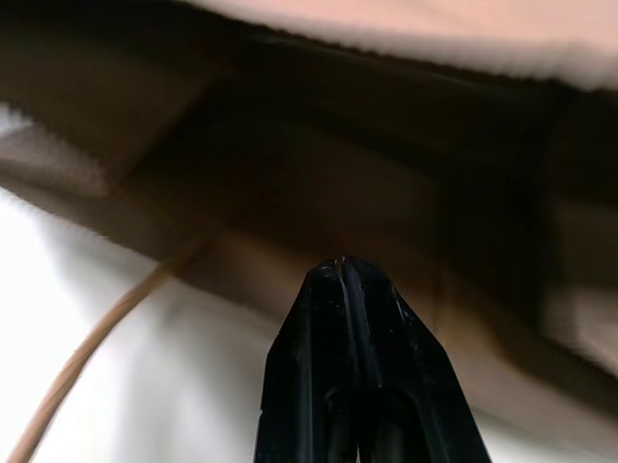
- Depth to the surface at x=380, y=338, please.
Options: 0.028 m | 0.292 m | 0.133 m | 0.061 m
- 0.061 m
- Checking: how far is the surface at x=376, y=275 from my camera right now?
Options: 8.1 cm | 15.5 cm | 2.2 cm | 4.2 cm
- 8.1 cm
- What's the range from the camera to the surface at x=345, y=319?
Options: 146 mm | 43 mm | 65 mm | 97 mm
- 65 mm
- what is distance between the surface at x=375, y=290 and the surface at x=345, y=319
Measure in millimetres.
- 11 mm
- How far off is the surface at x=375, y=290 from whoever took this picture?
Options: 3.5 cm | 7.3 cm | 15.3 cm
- 7.3 cm
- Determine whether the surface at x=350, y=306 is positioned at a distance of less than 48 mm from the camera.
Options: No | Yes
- No
